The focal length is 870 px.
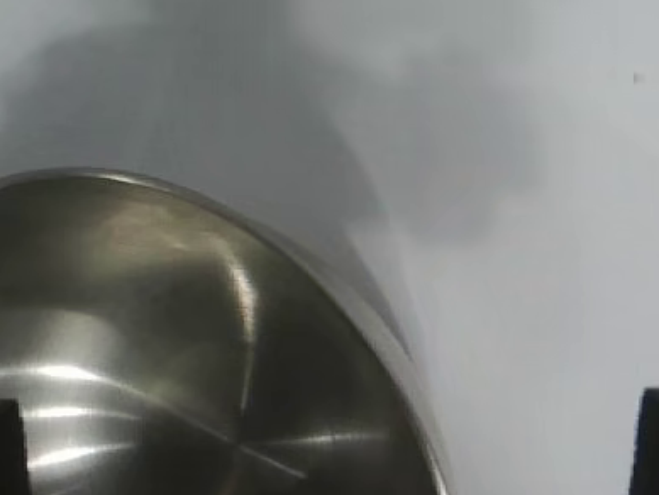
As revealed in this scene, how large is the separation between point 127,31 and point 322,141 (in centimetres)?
8.4

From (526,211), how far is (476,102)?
0.124 feet

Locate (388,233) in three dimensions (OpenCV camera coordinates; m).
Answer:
(0.020, -0.005, 0.288)

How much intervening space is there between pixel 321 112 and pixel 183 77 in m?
0.053

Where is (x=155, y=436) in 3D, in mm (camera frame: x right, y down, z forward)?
(-59, 64, 295)

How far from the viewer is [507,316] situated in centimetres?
27.8

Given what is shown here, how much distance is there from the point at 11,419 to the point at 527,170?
0.195 m

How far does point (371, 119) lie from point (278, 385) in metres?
0.094

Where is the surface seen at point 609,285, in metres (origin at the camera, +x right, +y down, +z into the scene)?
(0.085, 0.012, 0.269)

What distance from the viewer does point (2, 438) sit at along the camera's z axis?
11.3 cm

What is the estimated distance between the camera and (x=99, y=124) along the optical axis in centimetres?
31.7

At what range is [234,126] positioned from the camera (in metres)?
0.302

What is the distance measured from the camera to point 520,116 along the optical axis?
274 mm

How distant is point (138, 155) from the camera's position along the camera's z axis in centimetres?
31.3

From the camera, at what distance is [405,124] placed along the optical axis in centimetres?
28.5

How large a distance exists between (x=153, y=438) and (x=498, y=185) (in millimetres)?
143

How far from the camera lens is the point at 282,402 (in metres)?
0.288

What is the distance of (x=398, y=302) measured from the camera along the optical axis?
28.7cm
